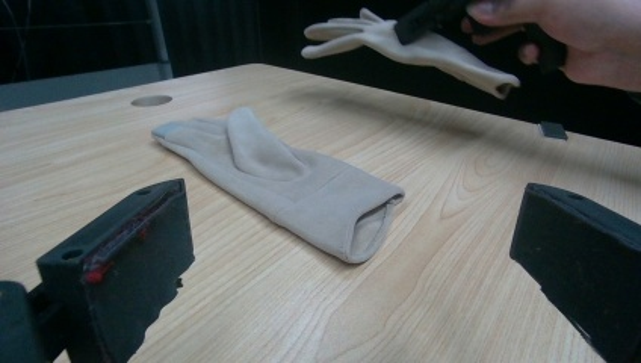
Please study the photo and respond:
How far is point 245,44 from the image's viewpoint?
1192 mm

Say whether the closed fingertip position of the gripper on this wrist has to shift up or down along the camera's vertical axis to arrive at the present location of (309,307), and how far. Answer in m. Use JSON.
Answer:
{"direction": "down", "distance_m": 0.053}

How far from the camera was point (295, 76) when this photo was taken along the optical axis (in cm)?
54.5

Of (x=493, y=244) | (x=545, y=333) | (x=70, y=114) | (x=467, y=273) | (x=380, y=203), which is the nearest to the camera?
(x=545, y=333)

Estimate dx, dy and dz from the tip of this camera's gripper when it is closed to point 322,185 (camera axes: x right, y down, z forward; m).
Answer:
(-0.008, -0.005, 0.139)

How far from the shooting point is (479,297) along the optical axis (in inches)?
6.48

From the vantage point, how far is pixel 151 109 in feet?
1.311

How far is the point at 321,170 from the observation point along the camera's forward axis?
0.268m

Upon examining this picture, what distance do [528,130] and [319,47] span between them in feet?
0.814

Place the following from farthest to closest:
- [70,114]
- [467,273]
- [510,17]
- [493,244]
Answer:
[70,114], [510,17], [493,244], [467,273]

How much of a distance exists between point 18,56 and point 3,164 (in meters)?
0.984

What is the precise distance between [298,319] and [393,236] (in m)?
0.082

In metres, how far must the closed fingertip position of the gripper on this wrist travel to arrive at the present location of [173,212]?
0.057

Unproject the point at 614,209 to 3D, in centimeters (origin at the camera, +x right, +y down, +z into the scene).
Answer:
(20.9, 2.0, 23.1)

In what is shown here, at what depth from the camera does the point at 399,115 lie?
388mm

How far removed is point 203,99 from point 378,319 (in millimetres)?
382

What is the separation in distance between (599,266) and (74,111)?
1.612ft

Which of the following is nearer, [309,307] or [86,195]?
[309,307]

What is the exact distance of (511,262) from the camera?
7.26 inches

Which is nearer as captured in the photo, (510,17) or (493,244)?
(493,244)

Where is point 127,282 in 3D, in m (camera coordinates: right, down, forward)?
(-0.038, 0.019, 0.063)

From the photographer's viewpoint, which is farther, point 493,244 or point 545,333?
point 493,244

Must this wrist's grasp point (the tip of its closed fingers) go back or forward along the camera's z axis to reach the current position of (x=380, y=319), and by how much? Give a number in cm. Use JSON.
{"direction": "forward", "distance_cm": 3.9}

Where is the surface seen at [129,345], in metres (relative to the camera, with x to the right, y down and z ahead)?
(-0.037, 0.032, 0.064)

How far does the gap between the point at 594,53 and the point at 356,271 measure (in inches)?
9.60

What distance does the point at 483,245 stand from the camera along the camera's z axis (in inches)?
7.77

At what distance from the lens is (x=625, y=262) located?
0.204 feet
